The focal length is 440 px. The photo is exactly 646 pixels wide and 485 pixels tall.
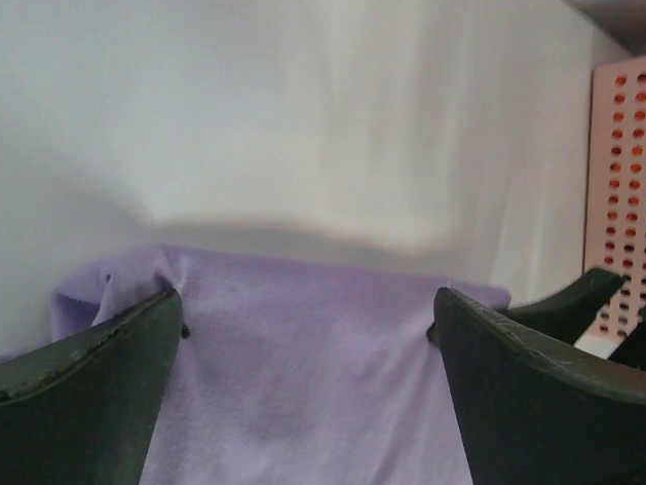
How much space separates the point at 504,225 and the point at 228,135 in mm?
231

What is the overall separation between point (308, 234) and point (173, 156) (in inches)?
2.71

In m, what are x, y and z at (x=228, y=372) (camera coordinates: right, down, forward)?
(-0.036, 0.049, 0.165)

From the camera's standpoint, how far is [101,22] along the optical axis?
0.12 meters

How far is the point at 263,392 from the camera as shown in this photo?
0.581 ft

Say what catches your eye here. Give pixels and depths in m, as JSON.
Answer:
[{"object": "pink lattice basket", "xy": [643, 182], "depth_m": 0.387}, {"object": "cloth", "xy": [303, 377], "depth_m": 0.191}]

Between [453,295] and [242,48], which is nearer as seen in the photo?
[453,295]

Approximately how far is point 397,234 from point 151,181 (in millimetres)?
134

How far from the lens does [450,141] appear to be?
0.26m

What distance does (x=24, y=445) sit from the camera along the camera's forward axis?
0.07 metres

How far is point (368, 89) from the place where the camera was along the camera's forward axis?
20.4 cm

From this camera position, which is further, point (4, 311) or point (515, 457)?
point (4, 311)

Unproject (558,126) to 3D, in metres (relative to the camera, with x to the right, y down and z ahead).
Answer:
(0.190, -0.094, 0.361)

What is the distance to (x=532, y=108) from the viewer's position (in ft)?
1.06

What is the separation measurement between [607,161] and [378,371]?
12.64 inches

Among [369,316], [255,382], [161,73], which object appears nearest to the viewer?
[161,73]

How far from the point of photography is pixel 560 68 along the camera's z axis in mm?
347

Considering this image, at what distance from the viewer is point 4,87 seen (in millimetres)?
112
